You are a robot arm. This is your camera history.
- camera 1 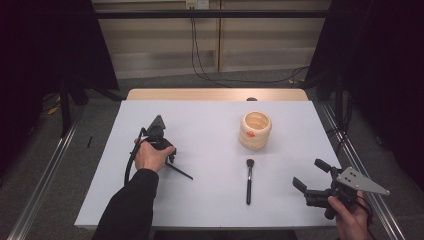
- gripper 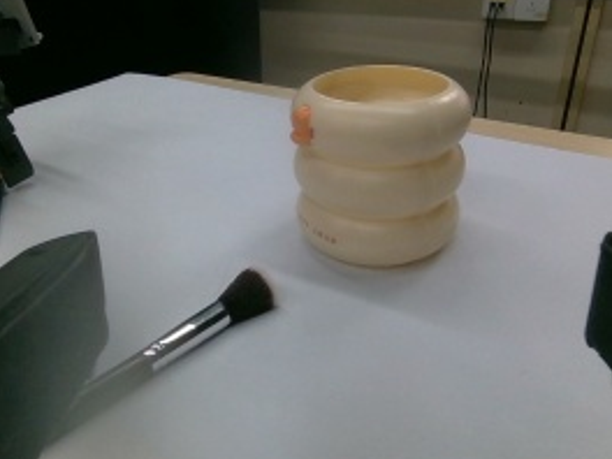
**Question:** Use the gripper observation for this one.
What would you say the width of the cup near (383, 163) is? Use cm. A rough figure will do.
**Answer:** around 10 centimetres

